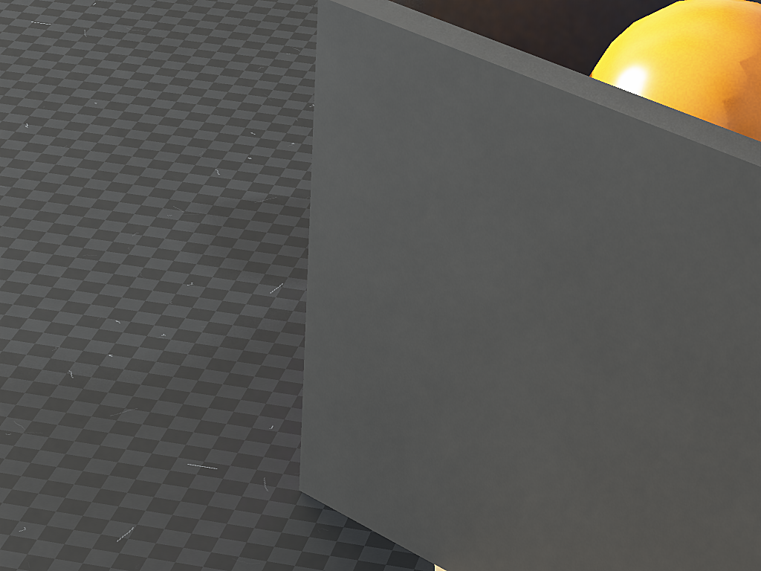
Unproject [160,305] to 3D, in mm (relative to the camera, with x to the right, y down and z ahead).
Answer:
(-81, 7, 1010)

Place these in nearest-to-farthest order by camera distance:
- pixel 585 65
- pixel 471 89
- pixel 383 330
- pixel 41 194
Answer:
pixel 471 89
pixel 383 330
pixel 585 65
pixel 41 194

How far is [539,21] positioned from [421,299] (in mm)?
110

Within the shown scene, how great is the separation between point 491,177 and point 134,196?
33.3 centimetres

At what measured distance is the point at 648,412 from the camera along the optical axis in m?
0.772

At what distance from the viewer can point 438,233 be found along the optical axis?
812mm

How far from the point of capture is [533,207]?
78.1cm

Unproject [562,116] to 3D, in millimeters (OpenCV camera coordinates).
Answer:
(51, -47, 763)

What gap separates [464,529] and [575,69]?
162 mm

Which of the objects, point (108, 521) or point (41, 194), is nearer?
point (108, 521)

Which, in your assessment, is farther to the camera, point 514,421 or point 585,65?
point 585,65

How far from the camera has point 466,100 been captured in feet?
2.585

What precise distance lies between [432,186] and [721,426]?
0.116 meters

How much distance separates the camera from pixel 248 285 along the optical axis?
102.9 centimetres

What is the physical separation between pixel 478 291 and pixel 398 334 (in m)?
0.040

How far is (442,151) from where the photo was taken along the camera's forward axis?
801 mm

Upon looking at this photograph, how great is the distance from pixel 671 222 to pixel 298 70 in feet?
1.643

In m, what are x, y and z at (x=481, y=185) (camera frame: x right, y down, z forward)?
(0.029, -0.029, 0.793)

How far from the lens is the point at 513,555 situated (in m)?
0.829

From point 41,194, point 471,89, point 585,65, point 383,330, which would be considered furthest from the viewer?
point 41,194

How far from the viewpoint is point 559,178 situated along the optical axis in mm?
770

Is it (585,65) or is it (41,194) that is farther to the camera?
(41,194)

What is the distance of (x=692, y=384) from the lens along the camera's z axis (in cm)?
75.7
